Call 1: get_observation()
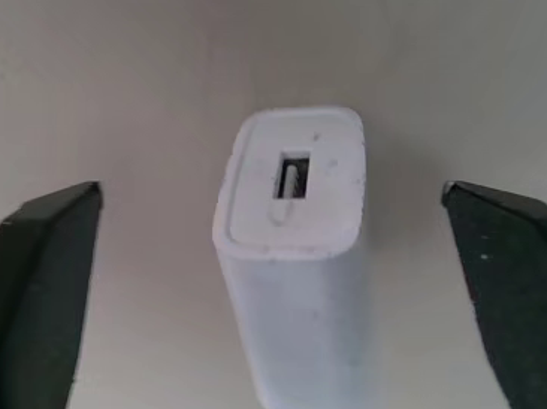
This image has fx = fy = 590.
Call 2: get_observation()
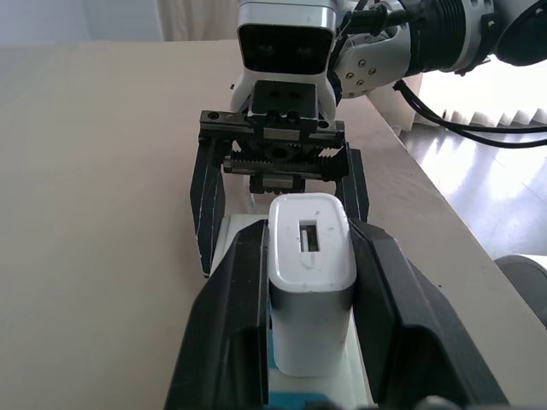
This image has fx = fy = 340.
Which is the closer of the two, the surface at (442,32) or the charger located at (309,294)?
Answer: The charger located at (309,294)
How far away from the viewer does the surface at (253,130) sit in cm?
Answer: 17.9 centimeters
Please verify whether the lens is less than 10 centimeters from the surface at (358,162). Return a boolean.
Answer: False
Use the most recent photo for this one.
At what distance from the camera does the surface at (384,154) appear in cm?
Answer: 28.7 centimeters
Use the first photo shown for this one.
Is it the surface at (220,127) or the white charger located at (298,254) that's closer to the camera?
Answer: The white charger located at (298,254)
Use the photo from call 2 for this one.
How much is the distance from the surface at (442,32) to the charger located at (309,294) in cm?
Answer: 24.0 centimeters
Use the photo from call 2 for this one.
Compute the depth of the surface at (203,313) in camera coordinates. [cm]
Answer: 6.4 centimeters
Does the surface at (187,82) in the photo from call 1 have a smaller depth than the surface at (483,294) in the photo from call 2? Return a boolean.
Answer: True
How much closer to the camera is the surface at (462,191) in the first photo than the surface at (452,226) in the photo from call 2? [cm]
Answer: 11.5 centimeters
